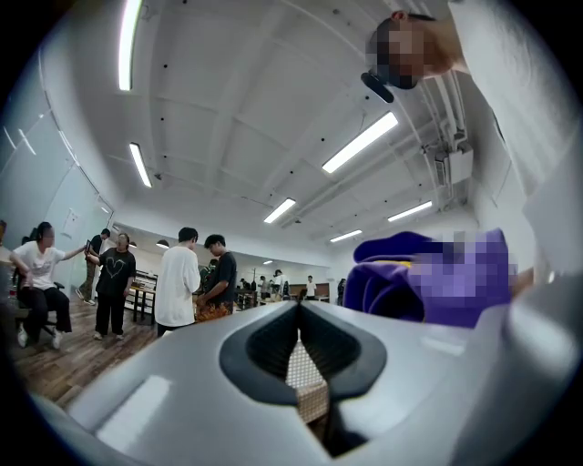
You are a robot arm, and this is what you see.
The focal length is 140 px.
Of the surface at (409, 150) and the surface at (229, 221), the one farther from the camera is the surface at (229, 221).
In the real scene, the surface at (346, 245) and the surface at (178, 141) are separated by 6.31 m, point to point.
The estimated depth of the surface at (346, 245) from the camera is 5.57 m.
